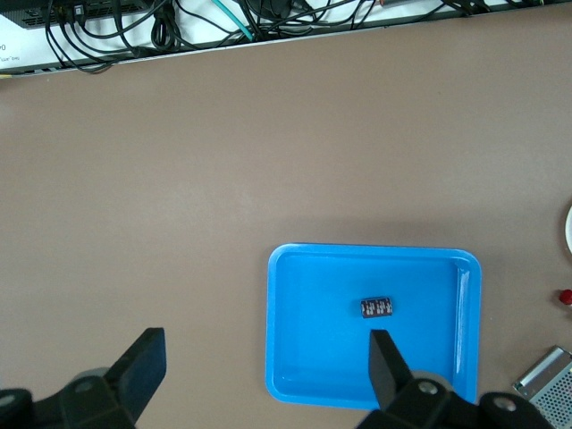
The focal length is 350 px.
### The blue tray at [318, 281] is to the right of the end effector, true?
Yes

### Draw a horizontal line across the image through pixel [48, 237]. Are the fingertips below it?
Yes

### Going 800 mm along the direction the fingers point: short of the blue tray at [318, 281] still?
No

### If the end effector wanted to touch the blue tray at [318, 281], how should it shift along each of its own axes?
Right 60 mm, then down 82 mm, then forward 415 mm

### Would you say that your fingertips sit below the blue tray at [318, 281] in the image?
Yes

